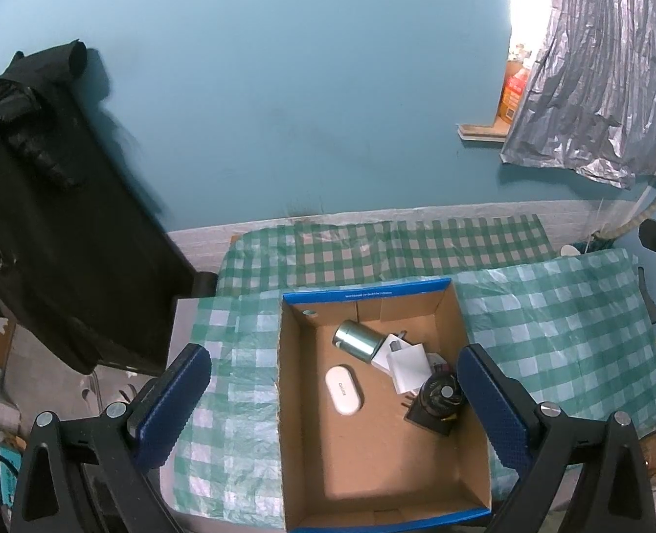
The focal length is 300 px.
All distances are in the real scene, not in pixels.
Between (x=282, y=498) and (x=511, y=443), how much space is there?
0.959 feet

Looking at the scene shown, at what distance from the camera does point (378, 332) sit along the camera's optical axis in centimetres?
46.0

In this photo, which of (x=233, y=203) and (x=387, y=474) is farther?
(x=233, y=203)

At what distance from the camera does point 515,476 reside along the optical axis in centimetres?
29.7

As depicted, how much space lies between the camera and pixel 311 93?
2.044 feet

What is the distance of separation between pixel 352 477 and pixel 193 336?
353mm

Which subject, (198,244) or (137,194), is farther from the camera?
(198,244)

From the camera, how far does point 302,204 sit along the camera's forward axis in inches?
37.45

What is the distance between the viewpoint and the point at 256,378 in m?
0.440

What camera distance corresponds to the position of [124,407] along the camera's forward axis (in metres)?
0.066

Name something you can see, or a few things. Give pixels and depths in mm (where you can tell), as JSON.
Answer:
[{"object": "silver foil sheet", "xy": [599, 75]}, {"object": "black garment", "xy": [26, 202]}, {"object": "white oval case", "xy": [344, 390], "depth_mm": 409}, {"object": "white charger block", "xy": [408, 361], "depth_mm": 377}, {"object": "blue-rimmed cardboard box", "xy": [467, 451], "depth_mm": 307}, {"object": "metal cylinder", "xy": [356, 338], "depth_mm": 418}]

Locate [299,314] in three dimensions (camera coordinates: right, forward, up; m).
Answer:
(-0.042, 0.439, -0.072)

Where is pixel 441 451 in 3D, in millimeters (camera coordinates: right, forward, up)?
(160, 347, -266)

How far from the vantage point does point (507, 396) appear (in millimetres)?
73

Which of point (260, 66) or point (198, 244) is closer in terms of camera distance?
point (260, 66)

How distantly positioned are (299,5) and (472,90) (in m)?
0.459

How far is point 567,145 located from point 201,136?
1.070m

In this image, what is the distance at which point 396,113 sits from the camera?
0.671 meters
